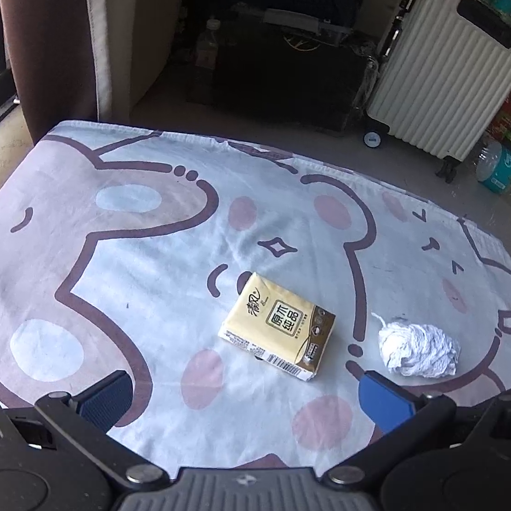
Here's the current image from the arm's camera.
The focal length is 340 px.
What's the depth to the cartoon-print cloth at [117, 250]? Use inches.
11.0in
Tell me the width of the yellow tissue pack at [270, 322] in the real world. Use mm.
72mm
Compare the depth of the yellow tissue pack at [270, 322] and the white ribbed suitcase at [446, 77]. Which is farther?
the white ribbed suitcase
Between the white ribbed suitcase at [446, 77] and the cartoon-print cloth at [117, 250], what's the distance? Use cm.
88.1cm
